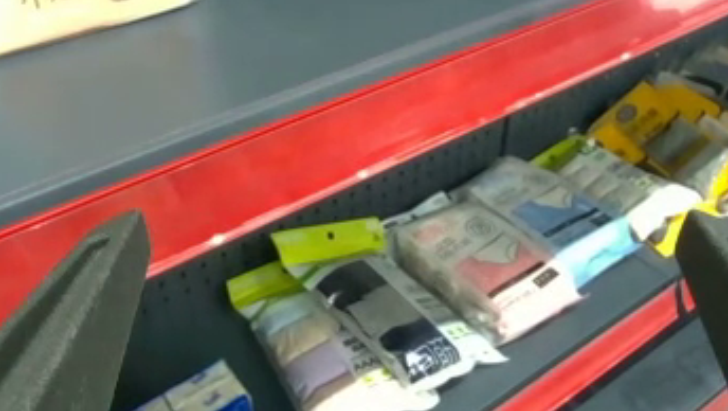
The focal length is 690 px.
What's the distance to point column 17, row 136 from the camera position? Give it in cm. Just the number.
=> 31.1
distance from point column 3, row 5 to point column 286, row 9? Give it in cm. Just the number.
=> 14.3
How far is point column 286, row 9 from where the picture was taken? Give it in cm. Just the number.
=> 39.7
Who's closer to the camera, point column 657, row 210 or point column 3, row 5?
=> point column 3, row 5
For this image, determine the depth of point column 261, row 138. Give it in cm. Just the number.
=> 31.3
